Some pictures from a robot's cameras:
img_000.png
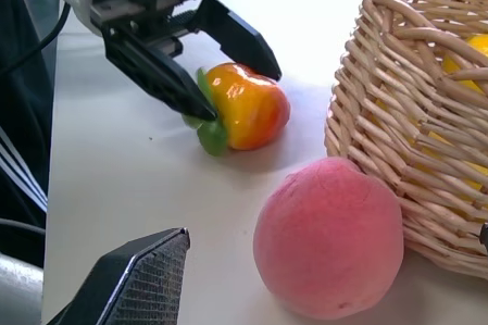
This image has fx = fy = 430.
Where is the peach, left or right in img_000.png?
right
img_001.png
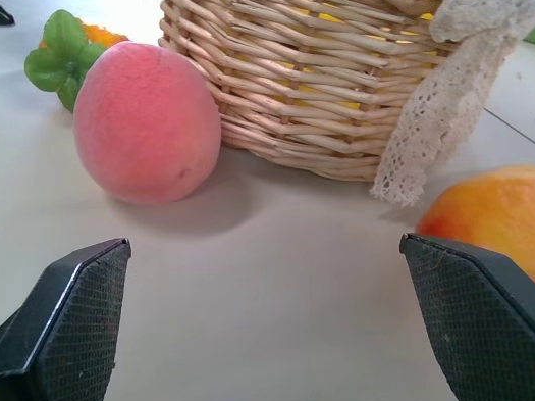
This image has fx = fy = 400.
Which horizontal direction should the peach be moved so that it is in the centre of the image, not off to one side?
right
